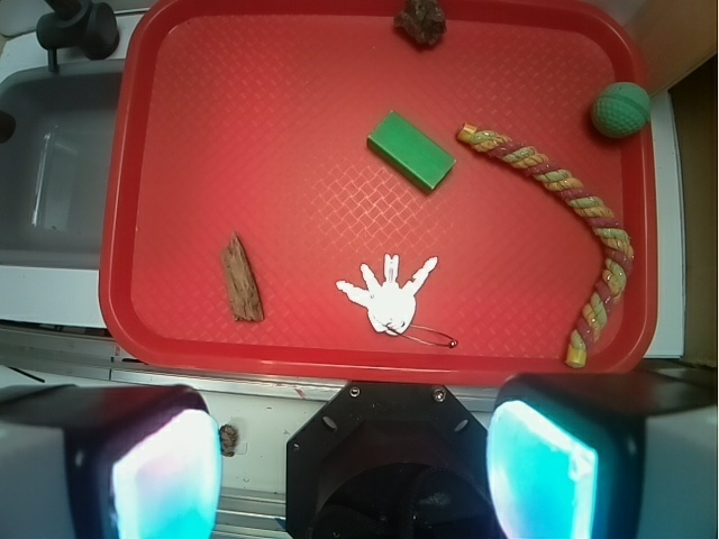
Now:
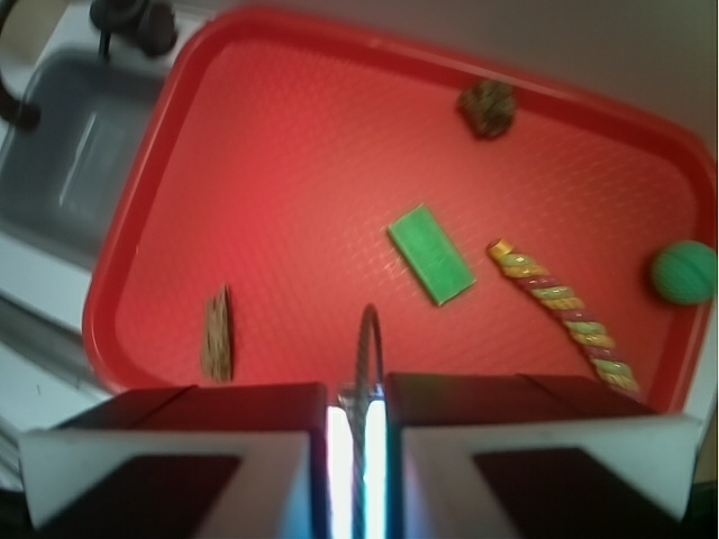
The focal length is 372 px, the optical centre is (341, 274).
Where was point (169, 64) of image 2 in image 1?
[122, 57]
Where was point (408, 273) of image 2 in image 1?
[396, 175]
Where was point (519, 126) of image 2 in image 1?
[450, 32]
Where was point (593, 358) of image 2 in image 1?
[570, 200]
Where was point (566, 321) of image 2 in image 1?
[538, 175]
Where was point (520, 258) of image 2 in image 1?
[486, 133]
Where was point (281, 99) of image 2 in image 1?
[239, 58]
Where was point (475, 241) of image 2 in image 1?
[445, 132]
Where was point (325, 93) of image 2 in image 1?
[278, 44]
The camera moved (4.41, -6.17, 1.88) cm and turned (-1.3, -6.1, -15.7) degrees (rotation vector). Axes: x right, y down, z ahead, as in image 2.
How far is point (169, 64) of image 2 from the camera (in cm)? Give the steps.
Same point in image 1: (122, 57)
Lens distortion: too large to triangulate
Depth: about 29.3 cm
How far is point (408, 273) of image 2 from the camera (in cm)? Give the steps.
Same point in image 1: (396, 175)
Lens distortion: small
Without the rotation = (396, 175) rotated by (1.3, 6.1, 15.7) degrees = (464, 188)
Parallax in y = 188 - 273 = -85 px
Pixels from centre = 188 - 274 = -86 px
Depth = (focal length * move down - pixels from centre * move ahead) / parallax = (372 * (-6.17) - (-86) * 1.88) / (-85) = (-2295.24 - (-161.68)) / (-85) = -2133.56 / (-85) = 25.1 cm
